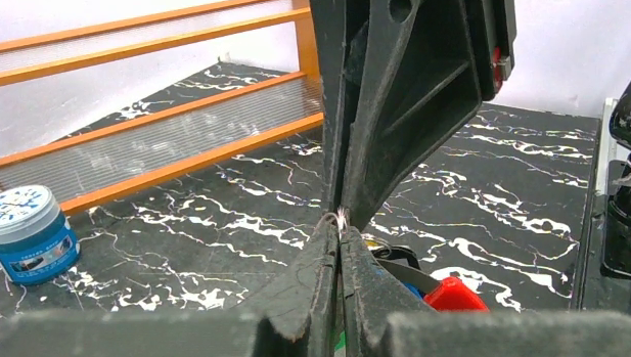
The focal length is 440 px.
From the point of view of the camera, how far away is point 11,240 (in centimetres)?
39.5

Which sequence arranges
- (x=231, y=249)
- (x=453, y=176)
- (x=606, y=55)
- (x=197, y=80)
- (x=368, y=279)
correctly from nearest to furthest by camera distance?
1. (x=368, y=279)
2. (x=231, y=249)
3. (x=453, y=176)
4. (x=606, y=55)
5. (x=197, y=80)

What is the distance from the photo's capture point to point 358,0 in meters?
0.151

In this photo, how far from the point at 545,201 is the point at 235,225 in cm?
33.3

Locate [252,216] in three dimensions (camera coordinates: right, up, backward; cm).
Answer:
(-6.7, -4.1, -48.3)

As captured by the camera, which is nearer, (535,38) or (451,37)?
(451,37)

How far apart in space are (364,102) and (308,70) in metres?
0.648

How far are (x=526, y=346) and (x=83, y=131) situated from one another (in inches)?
30.55

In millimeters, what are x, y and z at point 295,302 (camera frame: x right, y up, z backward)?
(-4, -23, -82)

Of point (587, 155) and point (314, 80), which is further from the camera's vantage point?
point (314, 80)

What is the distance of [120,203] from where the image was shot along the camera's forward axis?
20.74 inches

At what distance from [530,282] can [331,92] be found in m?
0.301

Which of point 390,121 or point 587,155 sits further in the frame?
point 587,155

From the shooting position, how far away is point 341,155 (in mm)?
160

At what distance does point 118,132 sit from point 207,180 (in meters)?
0.194

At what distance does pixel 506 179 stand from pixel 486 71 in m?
0.369

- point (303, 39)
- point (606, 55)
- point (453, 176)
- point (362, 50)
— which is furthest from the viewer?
point (303, 39)

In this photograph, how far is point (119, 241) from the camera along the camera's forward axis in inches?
18.30

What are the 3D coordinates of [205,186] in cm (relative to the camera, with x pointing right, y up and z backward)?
(-13.1, -1.0, -53.9)

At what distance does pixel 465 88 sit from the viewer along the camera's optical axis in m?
0.176

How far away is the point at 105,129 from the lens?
2.163 feet

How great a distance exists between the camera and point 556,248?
400mm

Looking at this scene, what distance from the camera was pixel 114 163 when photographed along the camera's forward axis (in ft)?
1.948
